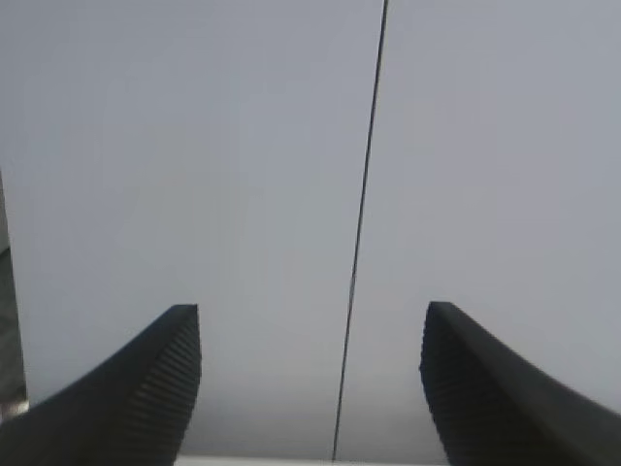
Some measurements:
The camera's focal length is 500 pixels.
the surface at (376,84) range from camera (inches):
19.0
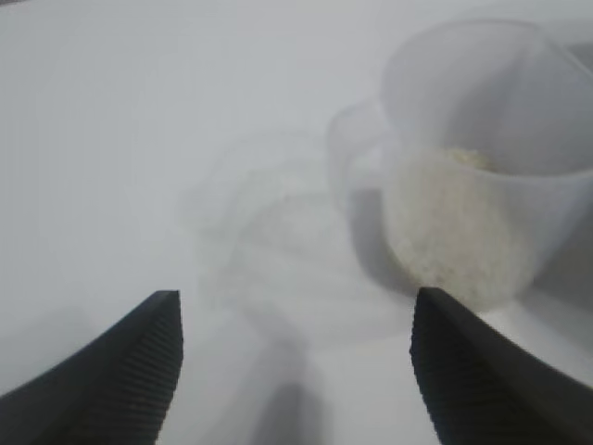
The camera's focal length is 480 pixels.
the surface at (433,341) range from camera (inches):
4.3
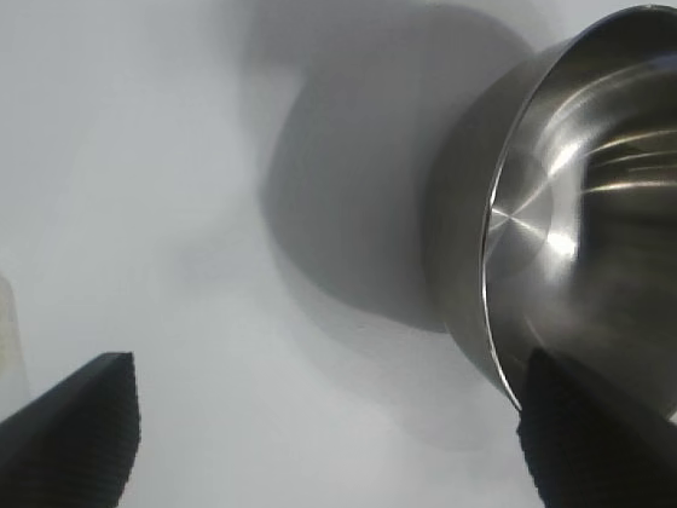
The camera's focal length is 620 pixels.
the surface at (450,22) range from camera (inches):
12.6
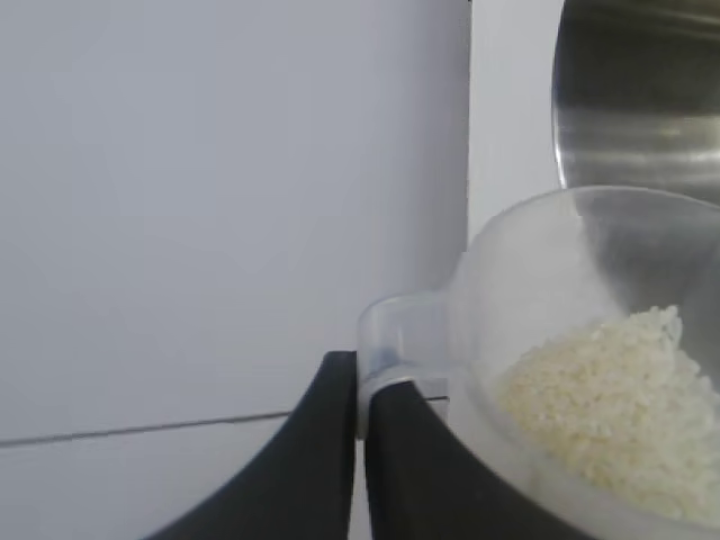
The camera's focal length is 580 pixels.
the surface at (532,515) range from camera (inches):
2.5
